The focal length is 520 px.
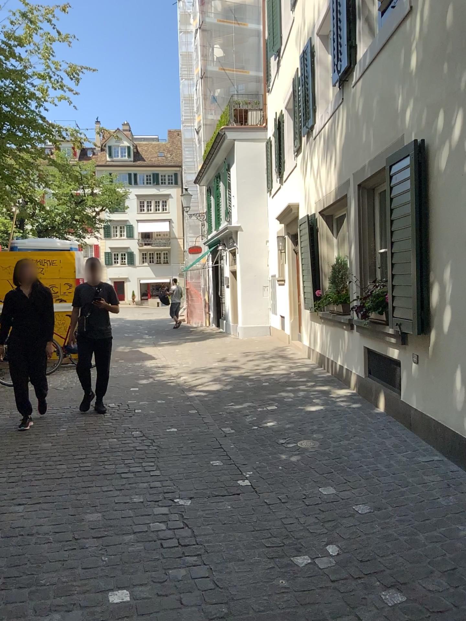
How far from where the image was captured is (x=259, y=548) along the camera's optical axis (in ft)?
8.82

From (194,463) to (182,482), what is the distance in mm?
418

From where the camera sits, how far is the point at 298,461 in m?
3.99

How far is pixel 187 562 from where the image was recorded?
2533mm

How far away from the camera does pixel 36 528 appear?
114 inches

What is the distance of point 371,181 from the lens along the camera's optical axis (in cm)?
499

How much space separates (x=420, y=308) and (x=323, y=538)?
7.04 ft

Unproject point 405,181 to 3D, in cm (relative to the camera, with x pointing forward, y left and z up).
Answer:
(422, -140, 103)

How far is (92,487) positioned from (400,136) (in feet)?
12.1

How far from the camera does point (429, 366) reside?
165 inches

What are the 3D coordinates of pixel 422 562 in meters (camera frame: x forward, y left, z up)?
(2.49, -0.91, -1.22)

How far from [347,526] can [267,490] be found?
706 millimetres

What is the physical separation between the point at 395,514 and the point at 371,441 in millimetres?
1320

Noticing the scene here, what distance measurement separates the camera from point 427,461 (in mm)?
3762

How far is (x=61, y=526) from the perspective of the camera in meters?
2.93

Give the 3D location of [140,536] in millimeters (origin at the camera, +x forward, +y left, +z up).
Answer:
(2811, 506, -1237)

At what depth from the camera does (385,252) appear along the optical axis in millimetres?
4680
